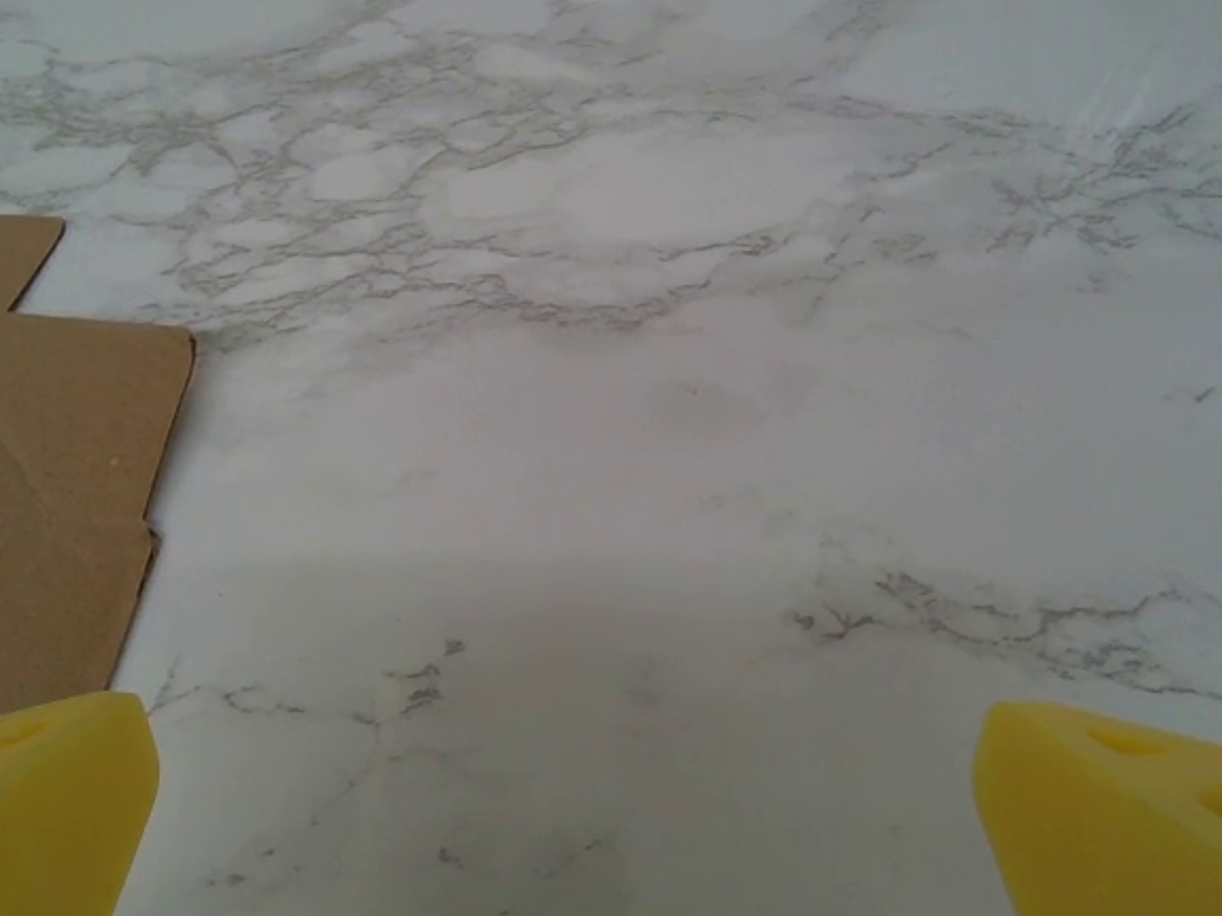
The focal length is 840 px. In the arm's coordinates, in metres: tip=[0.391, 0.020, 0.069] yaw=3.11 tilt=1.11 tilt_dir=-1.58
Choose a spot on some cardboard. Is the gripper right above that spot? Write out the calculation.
Cardboard: pixel (22, 421)
Going straight down, the gripper lands at: (579, 853)
Error right in the image ≈ -0.128 m
Error up in the image ≈ 0.090 m
Image right, in the arm's axes = (cos(yaw), sin(yaw)) = (cos(3.11), sin(3.11)) = (-1.000, 0.032)
Image up, in the arm's axes = (-sin(yaw), cos(yaw)) = (-0.032, -1.000)
Move = error right * image right + error up * image up = -0.128 * (-1.000, 0.032) + 0.090 * (-0.032, -1.000) = (0.125, -0.094) m
New position = tip + move = (0.391, 0.020) + (0.125, -0.094) = (0.516, -0.074) m
Length of the move = sqrt(0.125^2 + (-0.094)^2) = 0.156 m
Lined up (within 0.02 m)? 0.156 >= 0.02, so no
